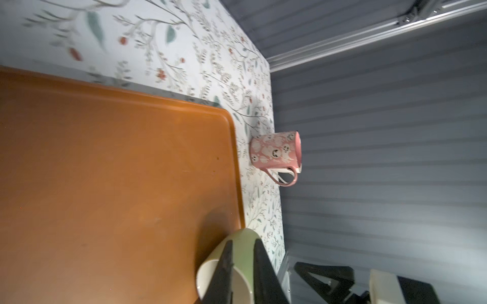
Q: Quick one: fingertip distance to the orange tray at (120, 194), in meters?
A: Something like 0.133 m.
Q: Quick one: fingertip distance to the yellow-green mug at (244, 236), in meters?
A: Something like 0.185 m.
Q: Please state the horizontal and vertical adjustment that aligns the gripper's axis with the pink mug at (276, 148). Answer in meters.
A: It's 0.078 m right and 0.087 m down.
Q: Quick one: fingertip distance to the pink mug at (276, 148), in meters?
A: Something like 0.323 m.
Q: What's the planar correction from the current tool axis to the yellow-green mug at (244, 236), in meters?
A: Move 0.002 m right and 0.142 m down.
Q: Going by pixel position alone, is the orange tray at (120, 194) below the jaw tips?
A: No.
